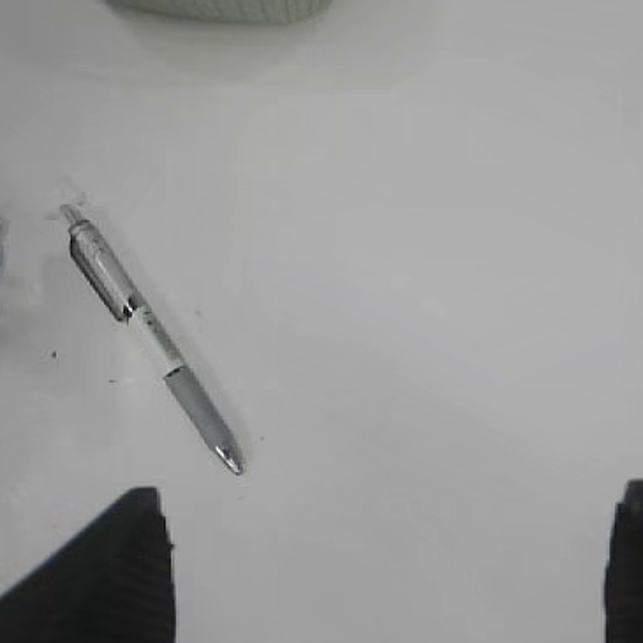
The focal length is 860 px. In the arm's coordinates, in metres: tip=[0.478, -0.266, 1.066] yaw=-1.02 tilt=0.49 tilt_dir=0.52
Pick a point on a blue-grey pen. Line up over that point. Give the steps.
Blue-grey pen: at (92, 254)
Spot straight below the gripper: (363, 420)
Gap right in the picture: about -0.125 m
Gap up in the picture: about 0.078 m
Picture right, in the arm's axes = (cos(yaw), sin(yaw)) = (cos(-1.02), sin(-1.02)) = (0.523, -0.852)
Picture up, in the arm's axes = (-sin(yaw), cos(yaw)) = (0.852, 0.523)
Move = gap right * picture right + gap up * picture up = -0.125 * (0.523, -0.852) + 0.078 * (0.852, 0.523) = (0.001, 0.147) m
Goal = tip + move = (0.478, -0.266) + (0.001, 0.147) = (0.479, -0.119) m
Length of the move = sqrt(0.001^2 + 0.147^2) = 0.147 m
Lined up to begin with (within 0.02 m)? 0.147 >= 0.02, so no
